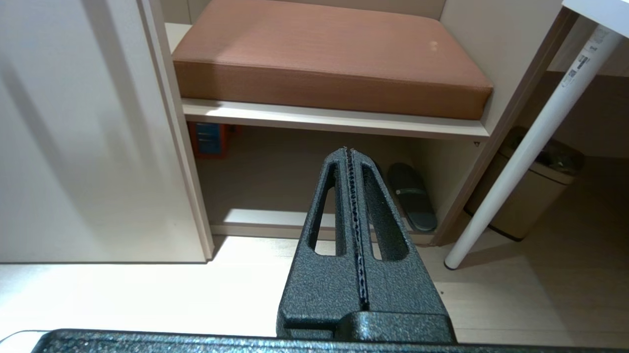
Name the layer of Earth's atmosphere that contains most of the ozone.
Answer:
Most of the ozone is in the stratosphere.
Order the spot at (497, 176) and the spot at (177, 123) by distance to the camera: which is closest?
Answer:
the spot at (177, 123)
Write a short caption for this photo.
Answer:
A robot gripper facing a cushioned bench with a slipper below
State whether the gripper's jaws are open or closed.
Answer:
Closed
how far is the spot at (571, 14) from the bin located at (531, 195) in real life
A rough figure will do.
Answer:
0.55 meters
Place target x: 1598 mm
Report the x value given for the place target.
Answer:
The place target's x value is 1598 mm.
The spot at (203, 213) is how far from the camera? A rough figure will do.
Answer:
0.79 meters
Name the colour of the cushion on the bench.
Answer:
Brown
